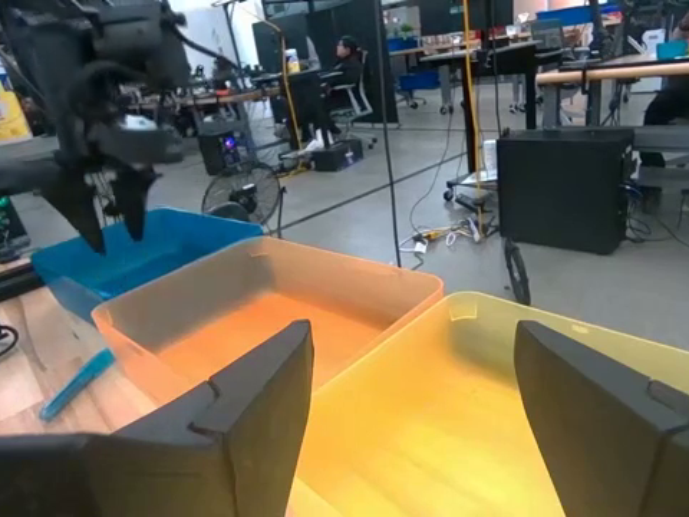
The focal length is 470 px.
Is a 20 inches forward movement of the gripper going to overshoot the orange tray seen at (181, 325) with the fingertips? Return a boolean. true
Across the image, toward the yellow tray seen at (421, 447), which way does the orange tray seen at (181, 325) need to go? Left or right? right
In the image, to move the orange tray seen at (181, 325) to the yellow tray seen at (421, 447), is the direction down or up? down
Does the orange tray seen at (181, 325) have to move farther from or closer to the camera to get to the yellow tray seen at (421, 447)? closer
